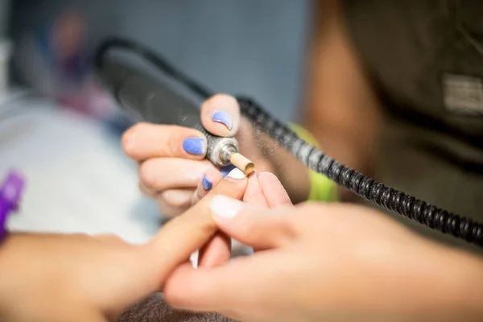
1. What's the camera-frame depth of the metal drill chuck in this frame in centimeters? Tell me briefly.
I'd estimate 41.5 centimeters.
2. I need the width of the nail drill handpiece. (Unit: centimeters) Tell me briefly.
It measures about 2.4 centimeters.
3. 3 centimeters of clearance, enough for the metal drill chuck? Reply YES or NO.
YES.
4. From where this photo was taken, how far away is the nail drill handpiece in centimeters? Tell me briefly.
Roughly 48.4 centimeters from the viewpoint.
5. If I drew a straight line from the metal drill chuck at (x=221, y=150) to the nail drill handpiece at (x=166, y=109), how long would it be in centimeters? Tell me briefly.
roughly 8.3 centimeters
